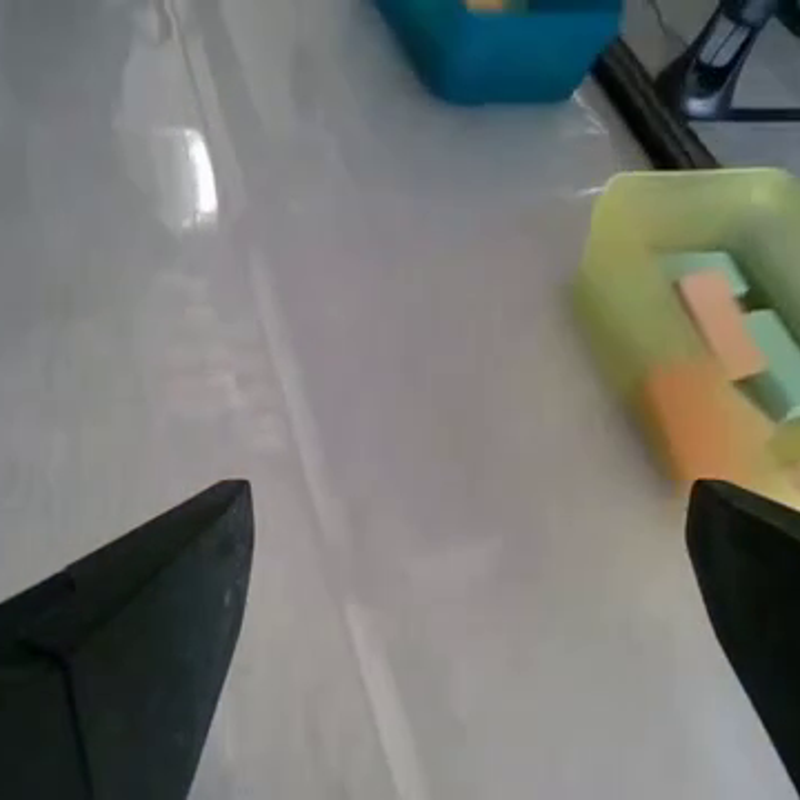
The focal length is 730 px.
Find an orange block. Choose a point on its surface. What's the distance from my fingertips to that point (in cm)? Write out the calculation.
Where the fingertips would meet: at (460, 521), depth ~ 10.9 cm
Orange block: at (703, 290), depth ~ 37.8 cm
Forward = object depth - fingertip depth = 37.8 - 10.9 = 26.9 cm
Right of the fingertips ~ 15.4 cm
Down from the fingertips ~ -7.5 cm
Total distance = sqrt(forward**2 + right**2 + down**2) = sqrt(26.9**2 + 15.4**2 + (-7.5)**2) = 31.9 cm
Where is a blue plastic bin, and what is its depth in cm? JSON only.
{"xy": [507, 56], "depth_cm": 45.0}
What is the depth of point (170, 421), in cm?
30.4
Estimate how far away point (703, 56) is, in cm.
218.4
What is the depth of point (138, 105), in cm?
41.3
